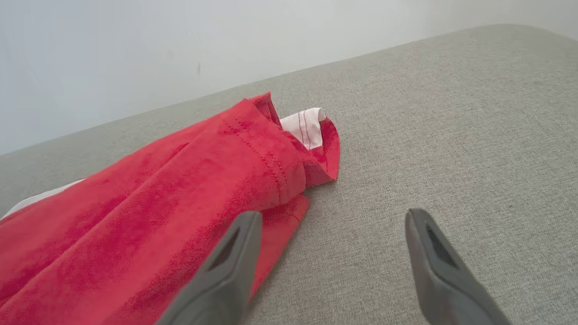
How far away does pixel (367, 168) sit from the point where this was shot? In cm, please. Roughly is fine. Maybe 25 cm.
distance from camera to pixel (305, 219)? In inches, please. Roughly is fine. The camera is 9 in from pixel (305, 219).
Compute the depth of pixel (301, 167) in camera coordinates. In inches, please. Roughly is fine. 9 in.
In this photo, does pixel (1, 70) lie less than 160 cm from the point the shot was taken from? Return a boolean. True
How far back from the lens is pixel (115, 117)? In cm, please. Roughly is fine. I'd say 70 cm.
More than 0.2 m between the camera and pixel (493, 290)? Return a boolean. False
